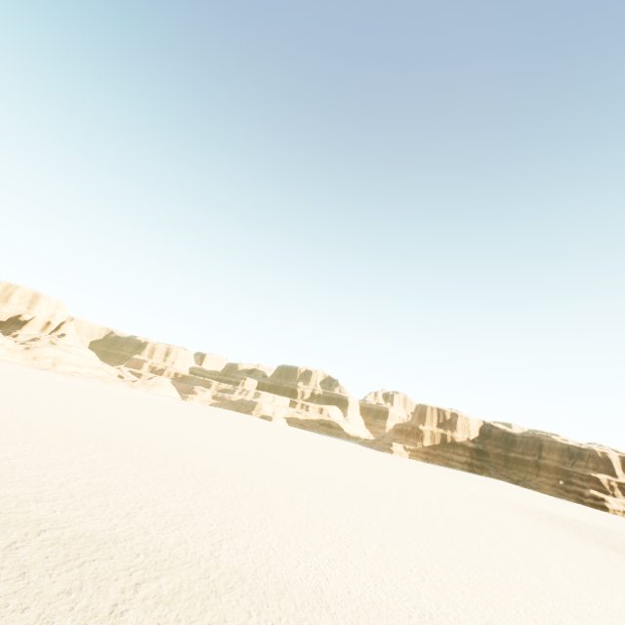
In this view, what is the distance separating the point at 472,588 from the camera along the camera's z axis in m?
12.3

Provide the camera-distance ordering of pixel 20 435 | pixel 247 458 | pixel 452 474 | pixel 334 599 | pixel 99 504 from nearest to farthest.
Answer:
pixel 334 599 → pixel 99 504 → pixel 20 435 → pixel 247 458 → pixel 452 474

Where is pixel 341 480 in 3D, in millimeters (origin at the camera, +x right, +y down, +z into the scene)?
(2600, 15203, 28203)

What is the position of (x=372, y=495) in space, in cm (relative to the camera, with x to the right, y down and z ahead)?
(484, 1476, 2519)

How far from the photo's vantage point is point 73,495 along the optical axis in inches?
463

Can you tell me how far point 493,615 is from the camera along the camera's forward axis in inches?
415

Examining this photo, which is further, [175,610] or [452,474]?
[452,474]

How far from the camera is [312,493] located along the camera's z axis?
2097 cm

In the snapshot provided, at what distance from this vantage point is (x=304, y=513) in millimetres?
16438

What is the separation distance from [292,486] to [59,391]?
39.9 meters

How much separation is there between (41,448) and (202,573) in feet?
43.9

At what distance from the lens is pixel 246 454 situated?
29.7 m

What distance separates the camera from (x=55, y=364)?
7431cm

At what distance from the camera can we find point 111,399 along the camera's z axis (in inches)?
1909

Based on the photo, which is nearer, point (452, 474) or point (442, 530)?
point (442, 530)

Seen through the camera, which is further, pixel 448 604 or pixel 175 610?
pixel 448 604

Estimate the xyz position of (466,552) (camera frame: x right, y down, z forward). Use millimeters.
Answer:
(8183, 12754, 16625)

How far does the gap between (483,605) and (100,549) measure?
1281 cm

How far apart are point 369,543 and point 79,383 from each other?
2719 inches

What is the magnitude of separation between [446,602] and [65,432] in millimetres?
23772

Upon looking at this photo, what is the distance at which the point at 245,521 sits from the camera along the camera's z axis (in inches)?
524

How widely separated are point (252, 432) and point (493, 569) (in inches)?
1681

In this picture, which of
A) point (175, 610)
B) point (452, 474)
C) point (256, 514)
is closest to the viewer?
point (175, 610)
